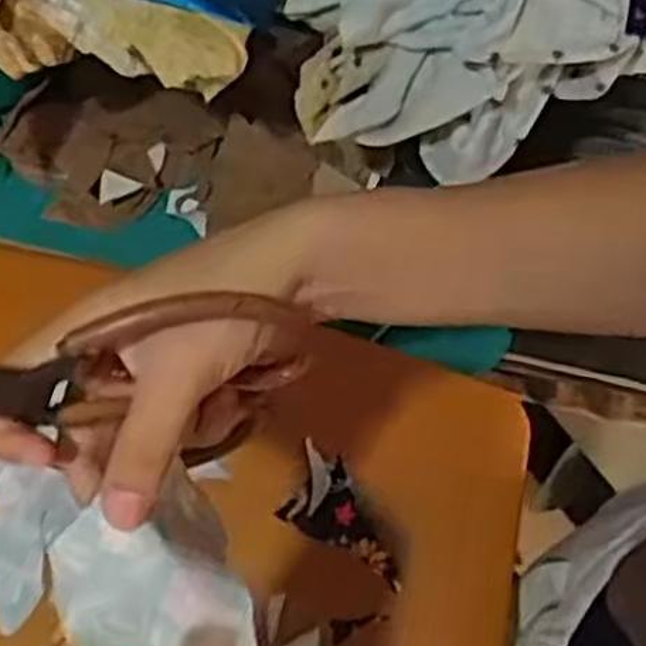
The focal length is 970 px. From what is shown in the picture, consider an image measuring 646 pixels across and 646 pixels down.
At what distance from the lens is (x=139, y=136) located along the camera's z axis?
792 millimetres

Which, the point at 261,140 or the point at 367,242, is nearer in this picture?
the point at 367,242

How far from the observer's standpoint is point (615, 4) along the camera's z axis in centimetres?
49.2

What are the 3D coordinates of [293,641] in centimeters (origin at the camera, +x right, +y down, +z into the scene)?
(-1.6, 17.4, 56.4)

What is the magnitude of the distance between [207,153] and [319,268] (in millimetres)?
491

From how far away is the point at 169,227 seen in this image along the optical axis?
0.795 meters

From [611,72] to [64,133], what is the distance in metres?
0.459

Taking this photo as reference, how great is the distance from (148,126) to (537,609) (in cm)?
47.4

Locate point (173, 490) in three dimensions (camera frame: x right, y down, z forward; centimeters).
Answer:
(-5.5, 6.0, 36.5)

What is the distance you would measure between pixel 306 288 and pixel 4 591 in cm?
34.0

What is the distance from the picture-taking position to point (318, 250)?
33.8 cm

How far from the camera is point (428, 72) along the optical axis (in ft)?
1.768

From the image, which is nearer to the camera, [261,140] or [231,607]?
[231,607]

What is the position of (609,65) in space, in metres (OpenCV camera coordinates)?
(0.159, -0.142, 0.525)

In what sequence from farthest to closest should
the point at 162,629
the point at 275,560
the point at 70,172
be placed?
the point at 70,172 > the point at 275,560 > the point at 162,629

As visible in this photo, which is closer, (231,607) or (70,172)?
(231,607)

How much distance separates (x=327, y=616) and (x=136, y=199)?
382 millimetres

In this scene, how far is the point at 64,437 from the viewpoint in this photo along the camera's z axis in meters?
0.342

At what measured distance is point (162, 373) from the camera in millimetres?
313

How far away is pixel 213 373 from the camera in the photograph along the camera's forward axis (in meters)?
0.316

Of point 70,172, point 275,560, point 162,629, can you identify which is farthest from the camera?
point 70,172

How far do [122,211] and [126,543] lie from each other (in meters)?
0.510

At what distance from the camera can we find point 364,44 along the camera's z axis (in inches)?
21.12
